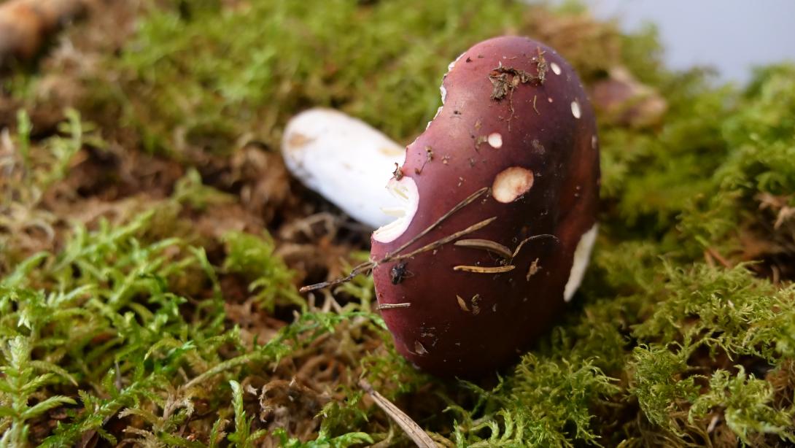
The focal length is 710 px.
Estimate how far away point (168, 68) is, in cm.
23.9
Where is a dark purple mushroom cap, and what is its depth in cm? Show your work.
Pixel: (526, 196)
Opposite edges: (444, 376), (540, 44)
Apparent size = √((540 − 444)² + (376 − 44)²) = 346 px
Real size ≈ 6.8 cm
Distance = focal length × real size ÷ apparent size = 710 × 6.8 ÷ 346 = 14.0 cm
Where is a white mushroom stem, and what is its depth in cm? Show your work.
Pixel: (345, 163)
Opposite edges: (292, 119), (412, 214)
Apparent size = √((412 − 292)² + (214 − 119)²) = 153 px
Real size ≈ 4.1 cm
Distance = focal length × real size ÷ apparent size = 710 × 4.1 ÷ 153 = 19.0 cm
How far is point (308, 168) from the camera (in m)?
0.198
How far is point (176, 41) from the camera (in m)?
0.248
